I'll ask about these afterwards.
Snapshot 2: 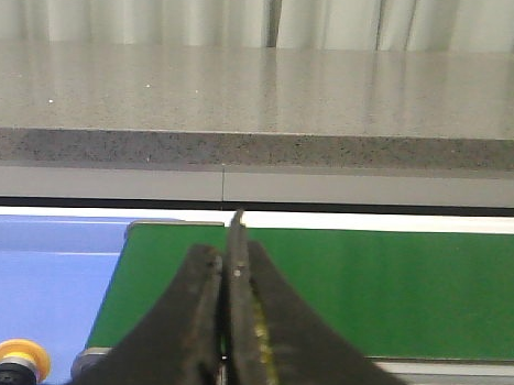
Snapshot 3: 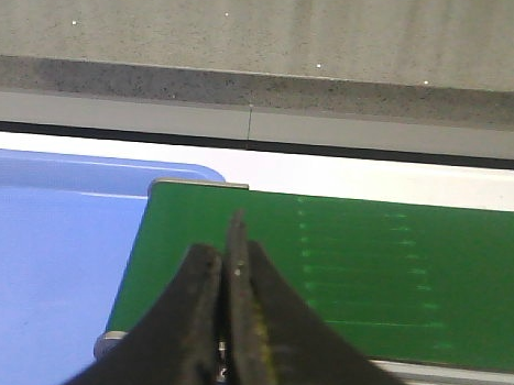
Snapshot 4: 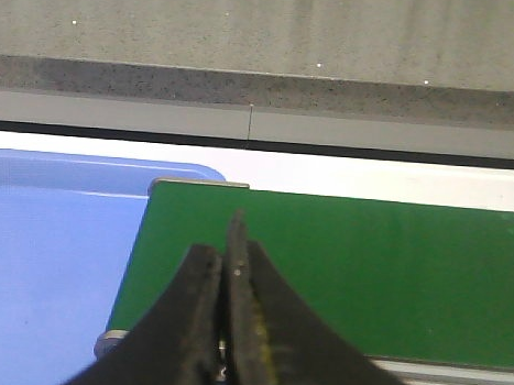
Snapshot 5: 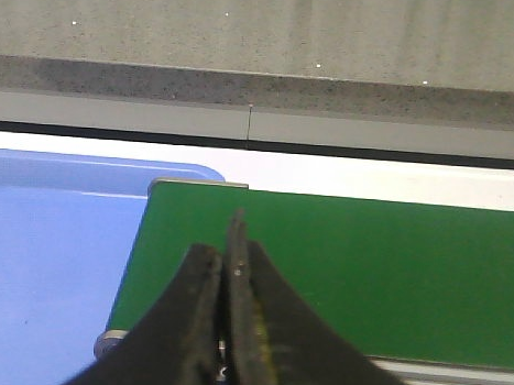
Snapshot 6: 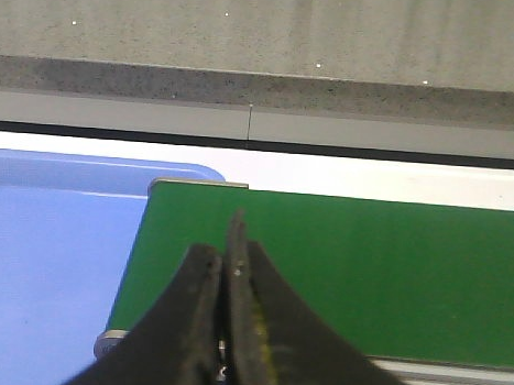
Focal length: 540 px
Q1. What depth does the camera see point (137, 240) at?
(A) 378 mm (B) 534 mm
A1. (A) 378 mm

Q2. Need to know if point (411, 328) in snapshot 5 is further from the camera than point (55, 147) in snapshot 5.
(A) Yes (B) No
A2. (B) No

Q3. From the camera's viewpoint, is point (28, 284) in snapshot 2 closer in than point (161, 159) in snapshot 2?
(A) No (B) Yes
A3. (B) Yes

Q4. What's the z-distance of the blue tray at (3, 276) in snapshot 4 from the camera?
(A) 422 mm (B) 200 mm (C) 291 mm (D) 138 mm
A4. (A) 422 mm

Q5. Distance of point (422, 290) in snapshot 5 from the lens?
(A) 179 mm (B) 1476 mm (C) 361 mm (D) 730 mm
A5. (C) 361 mm

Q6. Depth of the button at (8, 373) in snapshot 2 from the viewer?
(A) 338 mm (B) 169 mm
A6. (A) 338 mm

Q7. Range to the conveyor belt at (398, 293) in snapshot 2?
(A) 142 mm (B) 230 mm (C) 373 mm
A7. (C) 373 mm

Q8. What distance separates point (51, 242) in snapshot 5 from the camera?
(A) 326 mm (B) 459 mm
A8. (B) 459 mm

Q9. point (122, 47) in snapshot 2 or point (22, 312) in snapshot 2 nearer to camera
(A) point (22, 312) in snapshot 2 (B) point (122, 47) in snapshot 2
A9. (A) point (22, 312) in snapshot 2

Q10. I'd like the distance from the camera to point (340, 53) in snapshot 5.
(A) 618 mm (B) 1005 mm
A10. (A) 618 mm

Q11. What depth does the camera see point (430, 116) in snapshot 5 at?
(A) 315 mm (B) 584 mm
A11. (B) 584 mm

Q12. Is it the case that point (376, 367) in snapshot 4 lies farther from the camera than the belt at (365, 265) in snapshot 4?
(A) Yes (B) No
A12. (B) No

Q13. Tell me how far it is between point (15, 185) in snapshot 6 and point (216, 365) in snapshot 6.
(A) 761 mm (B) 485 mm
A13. (B) 485 mm

